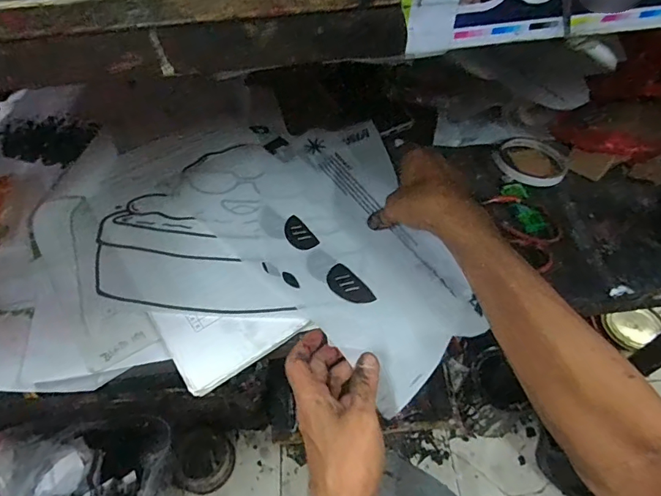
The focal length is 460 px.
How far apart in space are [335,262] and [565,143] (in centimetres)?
33.7

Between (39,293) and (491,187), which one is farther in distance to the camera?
(491,187)

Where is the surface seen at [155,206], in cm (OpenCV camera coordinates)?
(-20.3, -4.8, 52.8)

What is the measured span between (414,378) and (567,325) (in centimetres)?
13.7

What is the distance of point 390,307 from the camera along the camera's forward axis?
45.9 cm

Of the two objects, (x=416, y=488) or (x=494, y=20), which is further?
(x=416, y=488)

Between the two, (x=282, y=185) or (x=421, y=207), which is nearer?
(x=421, y=207)

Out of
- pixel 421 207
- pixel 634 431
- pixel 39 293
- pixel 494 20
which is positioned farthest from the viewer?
pixel 39 293

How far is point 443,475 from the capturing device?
0.80 meters

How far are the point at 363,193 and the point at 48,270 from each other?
1.173 ft

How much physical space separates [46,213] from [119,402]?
12.95 inches

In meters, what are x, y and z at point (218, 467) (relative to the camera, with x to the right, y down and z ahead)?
(-0.194, 0.380, 0.803)

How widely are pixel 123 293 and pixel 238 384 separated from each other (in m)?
0.30

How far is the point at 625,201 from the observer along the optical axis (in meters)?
0.54

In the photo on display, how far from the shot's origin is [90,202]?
1.734 feet

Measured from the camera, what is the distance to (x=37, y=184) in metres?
0.55

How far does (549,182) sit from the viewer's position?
0.55 metres

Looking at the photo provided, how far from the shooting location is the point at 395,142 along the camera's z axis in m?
0.62

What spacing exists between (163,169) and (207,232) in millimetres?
118

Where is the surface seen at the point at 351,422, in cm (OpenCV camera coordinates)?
(1.5, 12.7, 34.1)

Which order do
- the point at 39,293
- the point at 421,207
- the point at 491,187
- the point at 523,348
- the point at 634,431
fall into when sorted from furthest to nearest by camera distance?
1. the point at 491,187
2. the point at 39,293
3. the point at 421,207
4. the point at 523,348
5. the point at 634,431

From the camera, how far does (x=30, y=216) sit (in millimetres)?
522

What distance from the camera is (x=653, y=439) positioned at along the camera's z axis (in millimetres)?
329
